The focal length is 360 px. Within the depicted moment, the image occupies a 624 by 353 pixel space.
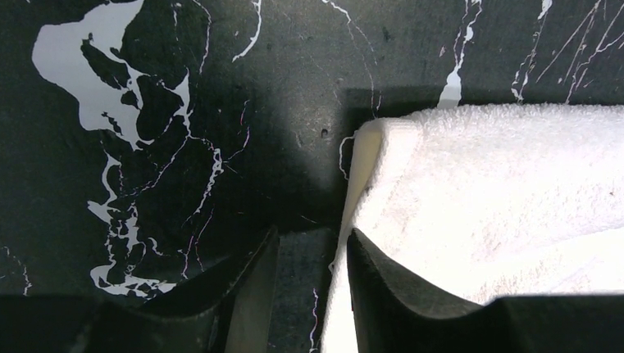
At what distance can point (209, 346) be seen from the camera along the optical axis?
0.206ft

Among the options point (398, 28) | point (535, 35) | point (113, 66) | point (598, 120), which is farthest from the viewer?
point (598, 120)

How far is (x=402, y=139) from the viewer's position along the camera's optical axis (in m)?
0.13

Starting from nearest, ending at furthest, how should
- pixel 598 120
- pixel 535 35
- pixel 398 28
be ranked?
pixel 398 28 < pixel 535 35 < pixel 598 120

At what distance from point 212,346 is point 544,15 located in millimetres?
166

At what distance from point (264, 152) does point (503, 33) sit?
10.4cm

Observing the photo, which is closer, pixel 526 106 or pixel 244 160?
pixel 244 160

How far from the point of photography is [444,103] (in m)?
0.15

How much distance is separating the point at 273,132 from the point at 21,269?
10.0cm

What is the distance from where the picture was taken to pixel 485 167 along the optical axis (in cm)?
16.0

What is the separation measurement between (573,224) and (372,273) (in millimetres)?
167

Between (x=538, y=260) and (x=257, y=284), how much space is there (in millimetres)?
180

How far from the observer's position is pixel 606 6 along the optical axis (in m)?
0.15

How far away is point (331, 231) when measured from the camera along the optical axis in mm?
159

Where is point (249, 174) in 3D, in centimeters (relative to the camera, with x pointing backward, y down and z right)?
(-13.3, -0.1, -2.3)

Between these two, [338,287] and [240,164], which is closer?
[240,164]

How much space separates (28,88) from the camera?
0.10m

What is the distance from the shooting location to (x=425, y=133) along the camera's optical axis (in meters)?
0.14

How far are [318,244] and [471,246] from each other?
0.08 m

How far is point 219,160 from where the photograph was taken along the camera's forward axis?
4.97 inches

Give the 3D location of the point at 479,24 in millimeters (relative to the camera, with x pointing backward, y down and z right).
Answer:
(-134, -57, 63)

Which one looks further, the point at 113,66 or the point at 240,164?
the point at 240,164

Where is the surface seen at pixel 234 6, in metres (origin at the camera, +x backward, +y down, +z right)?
(-0.105, -0.050, -0.023)
